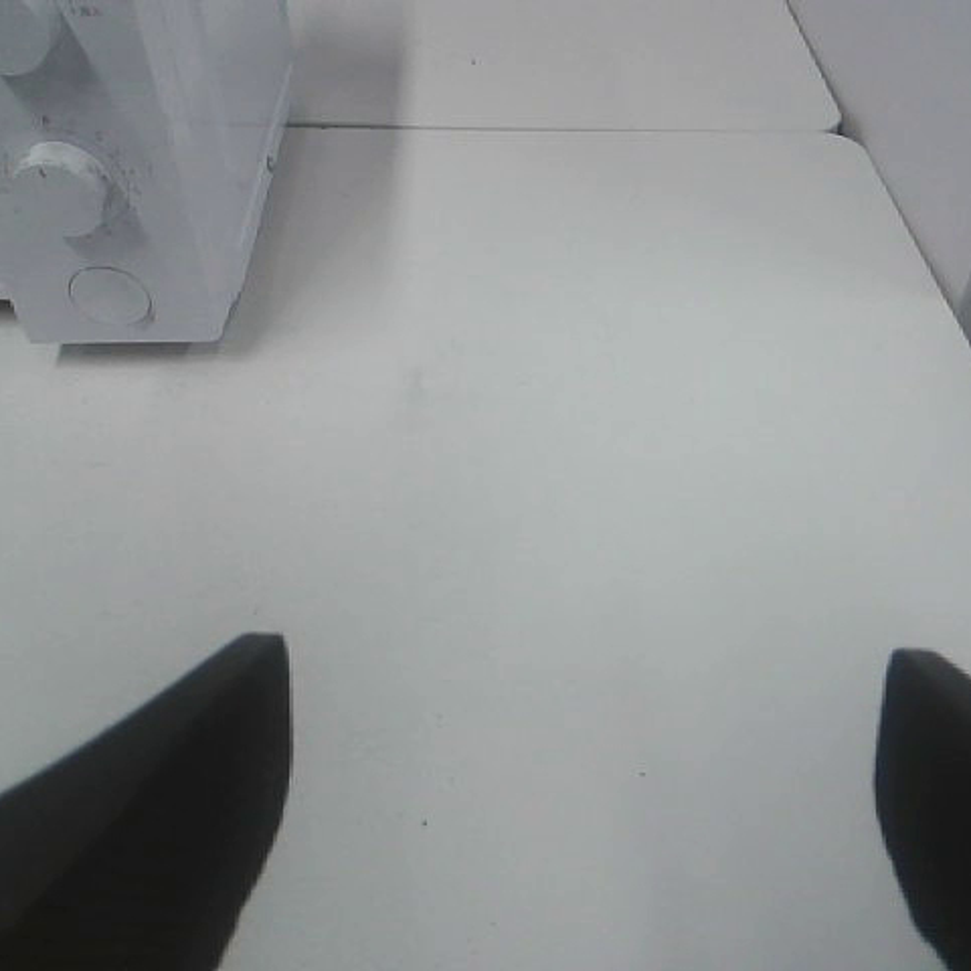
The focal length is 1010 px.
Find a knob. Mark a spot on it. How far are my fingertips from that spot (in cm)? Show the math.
Where the fingertips would meet: at (598, 710), depth ≈ 12.0 cm
Knob: at (67, 191), depth ≈ 42.5 cm
Forward = object depth − fingertip depth = 42.5 − 12.0 = 30.5 cm
Right of the fingertips ≈ -22.0 cm
Down from the fingertips ≈ -13.8 cm
Straight-line distance = √(forward² + right² + down²) = √(30.5² + (-22.0)² + (-13.8)²) = 40.1 cm
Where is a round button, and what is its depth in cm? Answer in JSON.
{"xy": [108, 294], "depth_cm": 48.2}
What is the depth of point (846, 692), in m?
0.405
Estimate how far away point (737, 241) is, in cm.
62.1
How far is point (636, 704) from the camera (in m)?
0.397
